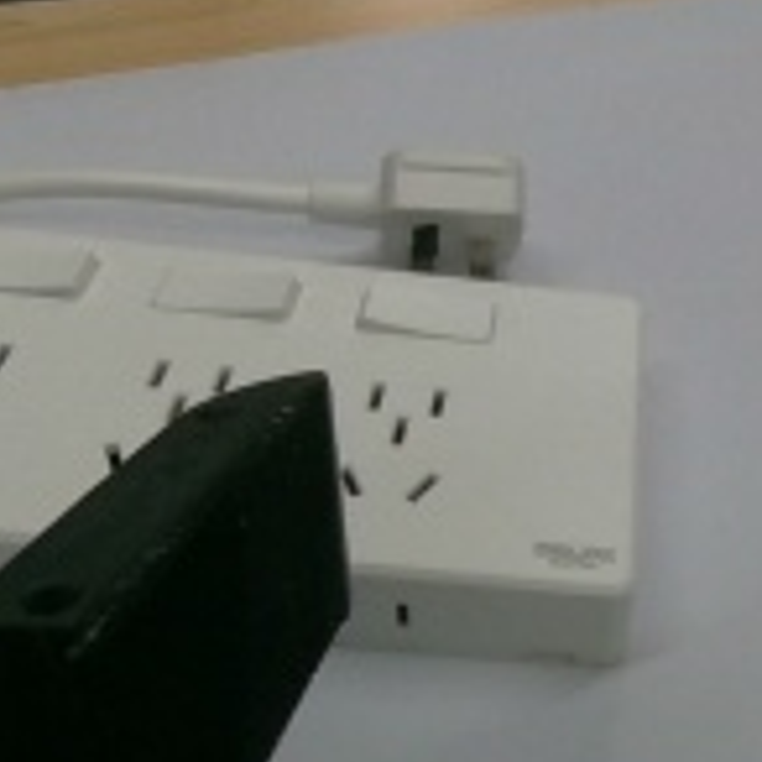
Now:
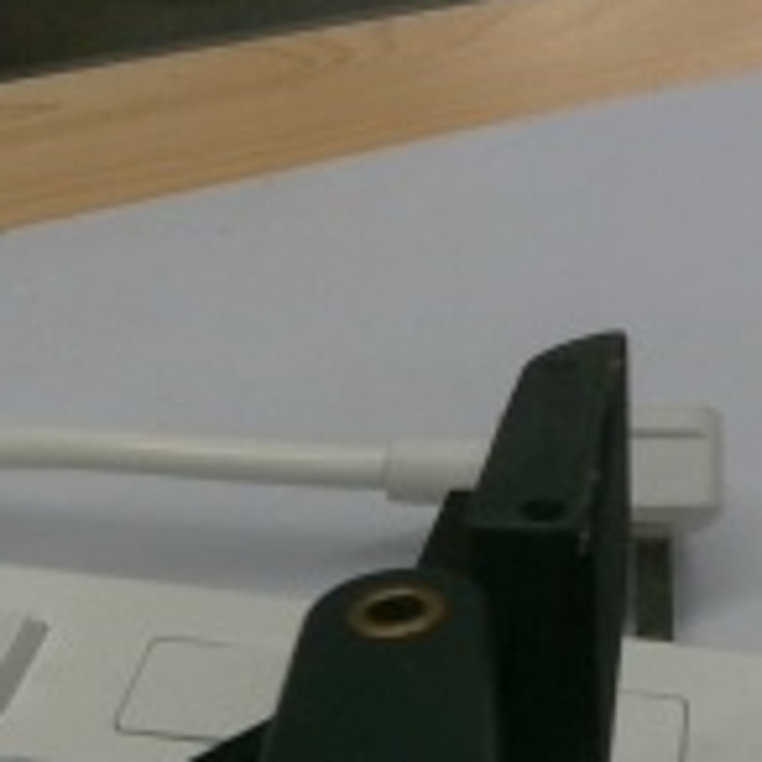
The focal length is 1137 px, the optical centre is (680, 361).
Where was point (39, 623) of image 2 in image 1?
[95, 258]
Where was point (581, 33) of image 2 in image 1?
out of view
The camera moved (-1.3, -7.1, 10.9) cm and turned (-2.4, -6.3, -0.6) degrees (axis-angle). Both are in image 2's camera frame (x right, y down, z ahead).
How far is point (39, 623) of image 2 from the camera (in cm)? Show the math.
Same point in image 1: (95, 258)
Lens distortion: small
Corrected for the turn = (95, 258) rotated by (2.4, 6.3, 0.6) degrees = (244, 211)
Disparity in y = 211 - 623 = -412 px
Pixels from centre = 211 - 361 = -150 px
Depth = (focal length · move down - pixels from centre · move ahead) / disparity = (1137 · (-7.1) - (-150) · 10.9) / (-412) = (-8072.7 - (-1635)) / (-412) = -6437.7 / (-412) = 15.6 cm
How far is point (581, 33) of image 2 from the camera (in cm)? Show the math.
Same point in image 1: out of view, so can't triangulate
Depth by eye ≈ 36.1 cm
